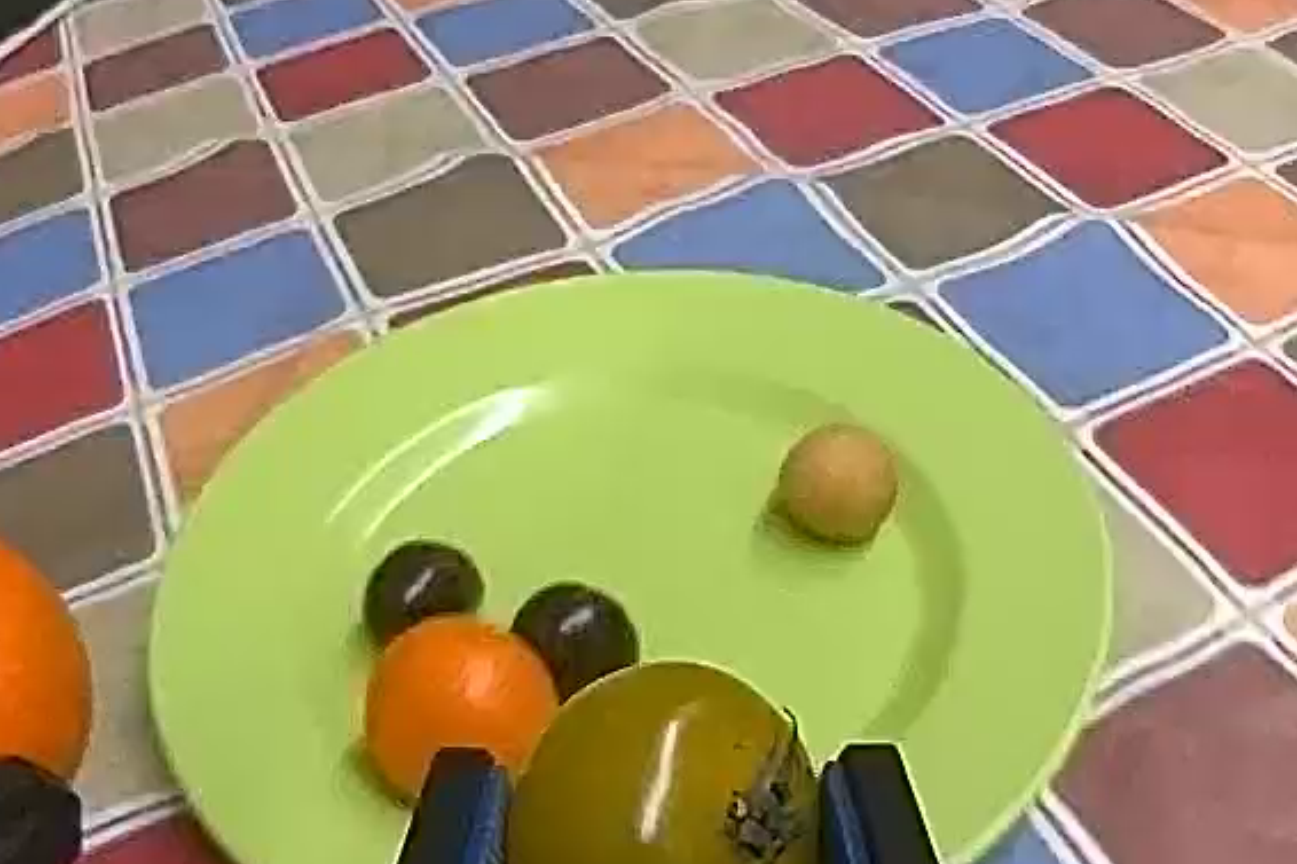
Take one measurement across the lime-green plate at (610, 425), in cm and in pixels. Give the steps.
True size ≈ 22.0 cm
Edges: (156, 609), (1108, 552)
Size in pixels = sqrt((1108 - 156)^2 + (609 - 552)^2) = 954 px
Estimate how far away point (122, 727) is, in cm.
31.3
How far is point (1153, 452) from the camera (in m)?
0.357
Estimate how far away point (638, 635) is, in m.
0.301
